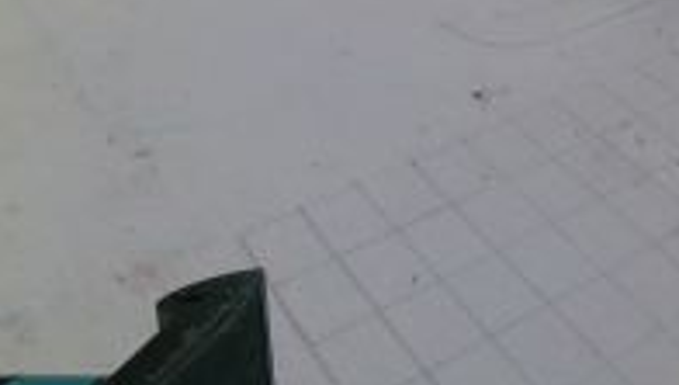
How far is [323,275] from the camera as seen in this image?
0.212m

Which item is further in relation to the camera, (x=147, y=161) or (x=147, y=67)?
(x=147, y=67)

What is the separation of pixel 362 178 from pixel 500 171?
1.73 inches

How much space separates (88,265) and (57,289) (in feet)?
0.035

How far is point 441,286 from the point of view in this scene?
0.670 ft

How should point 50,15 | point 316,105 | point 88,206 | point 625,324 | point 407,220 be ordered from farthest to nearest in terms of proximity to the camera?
point 50,15 > point 316,105 > point 88,206 > point 407,220 > point 625,324

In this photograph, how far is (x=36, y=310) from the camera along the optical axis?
0.215 meters

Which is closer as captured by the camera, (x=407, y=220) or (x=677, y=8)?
(x=407, y=220)

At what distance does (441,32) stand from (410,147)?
72 millimetres

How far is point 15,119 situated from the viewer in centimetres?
28.4

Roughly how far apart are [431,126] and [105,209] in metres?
0.105

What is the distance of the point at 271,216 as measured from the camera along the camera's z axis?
233 millimetres

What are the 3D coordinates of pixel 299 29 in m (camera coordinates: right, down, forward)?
(-0.014, -0.063, 0.314)

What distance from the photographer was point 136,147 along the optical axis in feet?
0.870

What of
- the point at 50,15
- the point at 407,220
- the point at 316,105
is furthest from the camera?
the point at 50,15

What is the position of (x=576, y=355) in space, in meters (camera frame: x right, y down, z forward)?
(0.060, 0.041, 0.181)

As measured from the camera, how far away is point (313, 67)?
29.2cm

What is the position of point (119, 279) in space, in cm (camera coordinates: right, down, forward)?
(-5.9, 2.5, 22.1)

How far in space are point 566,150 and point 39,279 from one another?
0.161m

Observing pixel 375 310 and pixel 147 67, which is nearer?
pixel 375 310

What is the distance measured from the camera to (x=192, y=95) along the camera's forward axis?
285 mm

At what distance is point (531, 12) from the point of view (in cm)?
30.9
